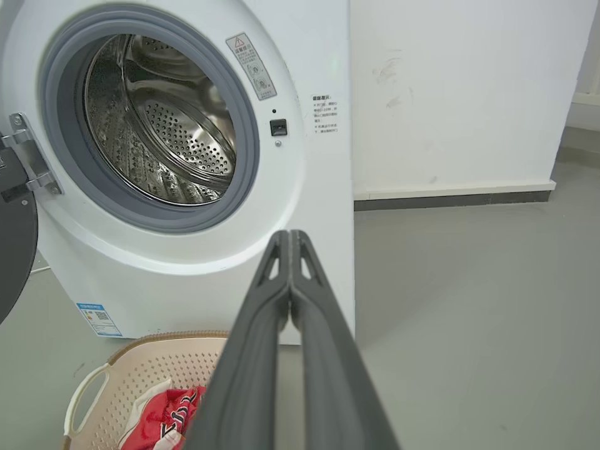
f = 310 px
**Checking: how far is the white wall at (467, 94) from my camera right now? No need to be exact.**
~905 mm

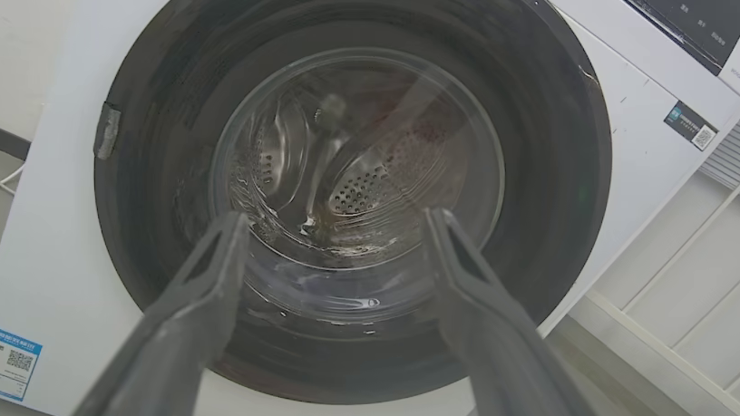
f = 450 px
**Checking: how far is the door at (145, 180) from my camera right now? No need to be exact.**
~401 mm

